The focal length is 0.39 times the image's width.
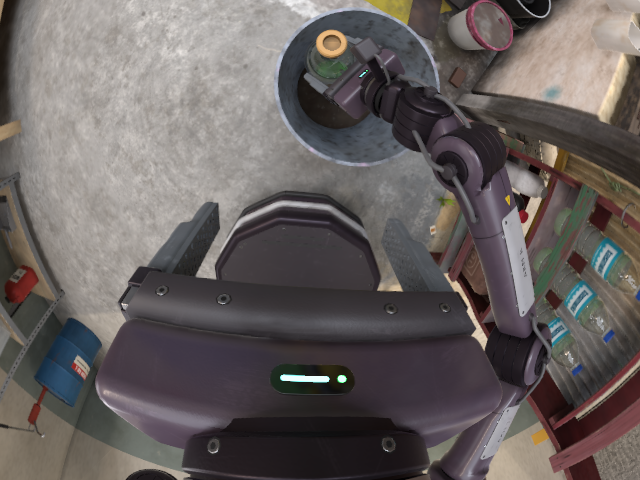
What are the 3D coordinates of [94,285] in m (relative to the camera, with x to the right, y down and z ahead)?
(-1.335, 0.269, 1.051)

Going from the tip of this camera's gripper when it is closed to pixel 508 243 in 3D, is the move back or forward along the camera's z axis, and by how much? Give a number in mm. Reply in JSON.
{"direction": "forward", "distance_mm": 54}

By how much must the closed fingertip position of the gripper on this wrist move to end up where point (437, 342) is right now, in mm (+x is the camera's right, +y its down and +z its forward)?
(45, 41, -100)

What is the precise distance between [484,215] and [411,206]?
2.341 feet

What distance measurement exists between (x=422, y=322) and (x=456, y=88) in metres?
0.92

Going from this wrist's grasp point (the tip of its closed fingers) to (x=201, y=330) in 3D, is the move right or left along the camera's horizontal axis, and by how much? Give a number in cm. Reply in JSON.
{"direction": "left", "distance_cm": 2.0}

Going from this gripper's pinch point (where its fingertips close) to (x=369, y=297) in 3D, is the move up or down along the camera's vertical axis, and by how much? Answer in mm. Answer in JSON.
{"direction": "down", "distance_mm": 30}

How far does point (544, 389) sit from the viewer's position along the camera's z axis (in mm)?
433

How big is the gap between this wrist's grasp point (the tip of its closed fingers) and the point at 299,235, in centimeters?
48.5

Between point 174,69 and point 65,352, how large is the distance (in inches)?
77.60

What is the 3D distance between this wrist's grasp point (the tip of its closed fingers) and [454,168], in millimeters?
165

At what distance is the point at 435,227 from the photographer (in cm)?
96.1

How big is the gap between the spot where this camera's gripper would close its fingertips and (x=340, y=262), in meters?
0.55

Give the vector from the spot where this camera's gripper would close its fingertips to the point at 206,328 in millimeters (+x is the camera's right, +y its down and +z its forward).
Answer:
(-19, 35, -103)

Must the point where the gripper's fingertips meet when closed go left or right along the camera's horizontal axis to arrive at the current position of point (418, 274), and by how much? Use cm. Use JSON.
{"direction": "right", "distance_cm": 5.9}

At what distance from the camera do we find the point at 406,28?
1.020 feet

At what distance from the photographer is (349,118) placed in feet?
2.37

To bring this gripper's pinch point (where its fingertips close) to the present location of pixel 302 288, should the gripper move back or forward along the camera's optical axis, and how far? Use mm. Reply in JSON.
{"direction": "back", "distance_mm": 86}

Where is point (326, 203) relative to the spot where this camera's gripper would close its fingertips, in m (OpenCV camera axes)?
(0.031, -0.098, 0.589)

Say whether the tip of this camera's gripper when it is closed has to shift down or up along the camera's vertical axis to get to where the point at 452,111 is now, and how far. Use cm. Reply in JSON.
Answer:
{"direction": "up", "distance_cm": 13.6}
